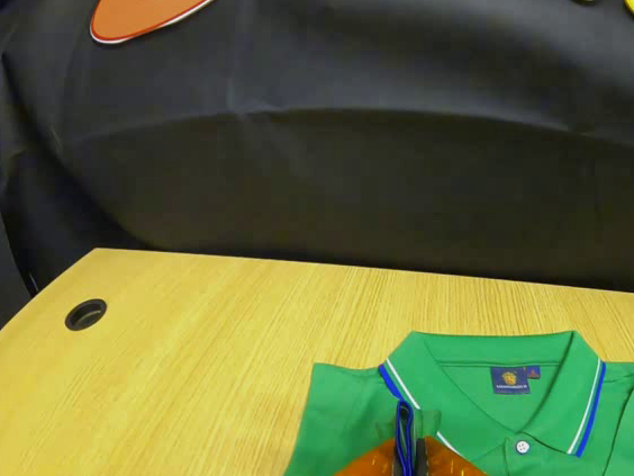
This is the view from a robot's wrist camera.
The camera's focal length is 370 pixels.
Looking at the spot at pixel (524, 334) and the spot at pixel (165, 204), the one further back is the spot at pixel (165, 204).
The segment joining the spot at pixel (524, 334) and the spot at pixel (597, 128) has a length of 23.0 centimetres.
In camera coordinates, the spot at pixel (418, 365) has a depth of 22.7 centimetres.
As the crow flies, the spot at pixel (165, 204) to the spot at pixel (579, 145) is 45.9 centimetres.
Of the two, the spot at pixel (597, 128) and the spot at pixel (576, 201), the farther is the spot at pixel (576, 201).
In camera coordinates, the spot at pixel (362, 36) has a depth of 28.5 centimetres.
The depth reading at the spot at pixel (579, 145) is 25.8 centimetres.
